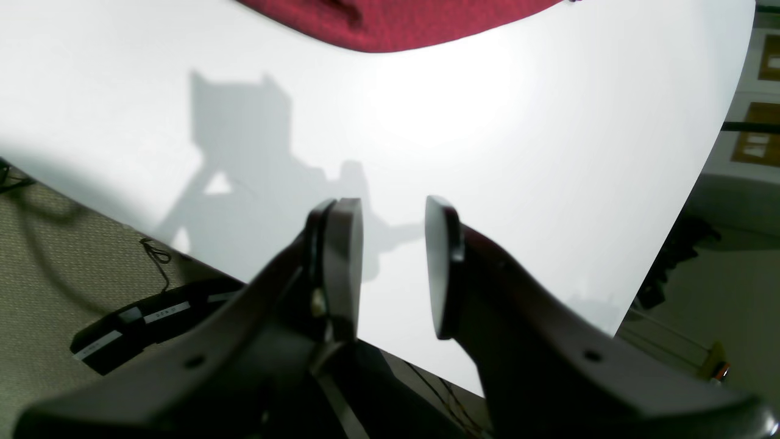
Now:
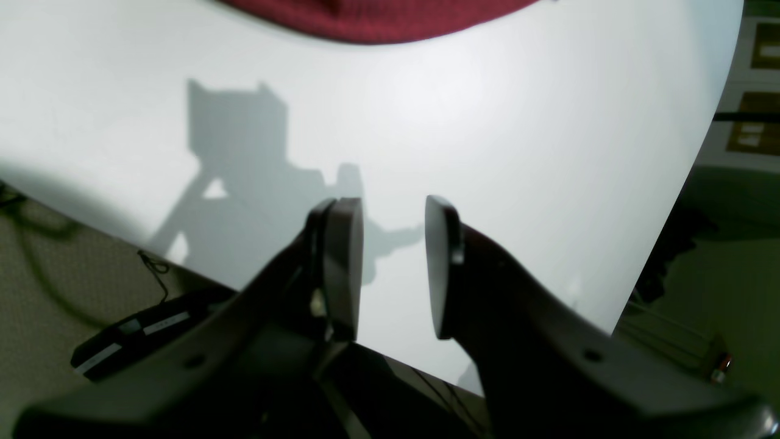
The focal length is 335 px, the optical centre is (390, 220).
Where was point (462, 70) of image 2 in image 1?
[470, 69]
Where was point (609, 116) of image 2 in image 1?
[615, 120]
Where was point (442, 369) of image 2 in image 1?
[441, 367]
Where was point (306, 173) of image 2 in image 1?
[309, 170]
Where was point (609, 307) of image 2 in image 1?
[607, 311]
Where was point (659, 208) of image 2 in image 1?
[661, 214]
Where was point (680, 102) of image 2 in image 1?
[687, 108]
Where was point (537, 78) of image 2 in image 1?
[545, 80]
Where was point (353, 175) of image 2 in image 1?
[356, 172]
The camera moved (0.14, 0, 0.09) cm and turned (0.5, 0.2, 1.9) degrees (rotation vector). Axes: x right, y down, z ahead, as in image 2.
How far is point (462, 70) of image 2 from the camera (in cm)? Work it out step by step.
In image 1: (470, 69)
Lens distortion: small
Corrected for the turn = (470, 69) rotated by (-0.5, -0.2, -1.9) degrees = (463, 70)
Shift in x = 463 - 462 = 1 px, too small to triangulate
Depth by eye ≈ 23.0 cm
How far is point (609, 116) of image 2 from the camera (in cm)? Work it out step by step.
In image 1: (615, 120)
Lens distortion: small
Corrected for the turn = (615, 120) rotated by (-0.5, -0.2, -1.9) degrees = (609, 116)
Shift in x = 609 - 609 = 0 px, too small to triangulate
Depth by eye ≈ 35.2 cm
